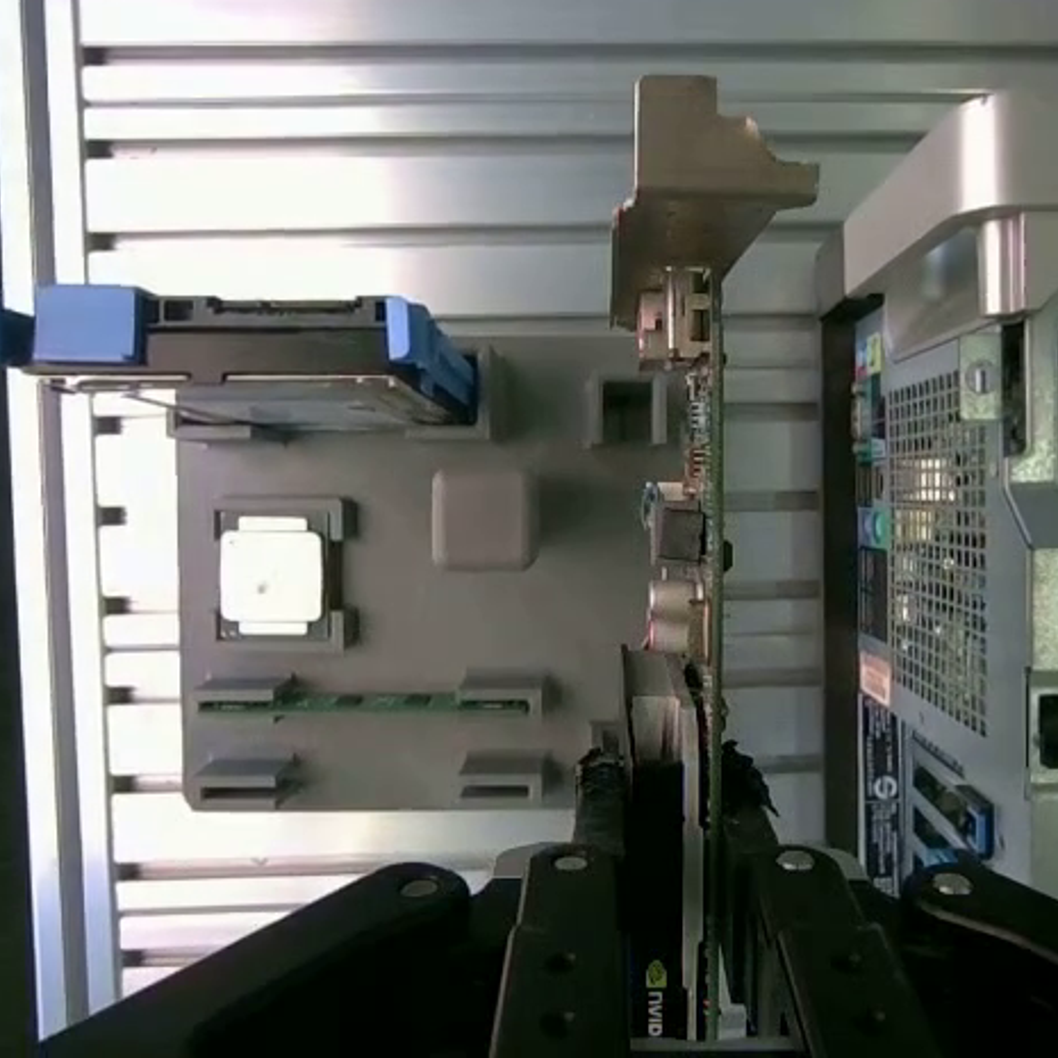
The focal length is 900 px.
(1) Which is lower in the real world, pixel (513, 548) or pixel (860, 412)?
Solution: pixel (860, 412)
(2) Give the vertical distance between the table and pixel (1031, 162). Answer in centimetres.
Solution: 15.7
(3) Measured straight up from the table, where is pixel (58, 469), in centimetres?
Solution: 0.0
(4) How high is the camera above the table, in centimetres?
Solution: 39.1
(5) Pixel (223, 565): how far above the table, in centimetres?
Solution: 2.2
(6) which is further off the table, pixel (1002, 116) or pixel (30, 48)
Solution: pixel (1002, 116)
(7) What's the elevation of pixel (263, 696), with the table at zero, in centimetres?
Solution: 3.0
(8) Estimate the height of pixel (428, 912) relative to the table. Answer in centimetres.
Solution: 29.8
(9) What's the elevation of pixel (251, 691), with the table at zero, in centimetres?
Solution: 3.0
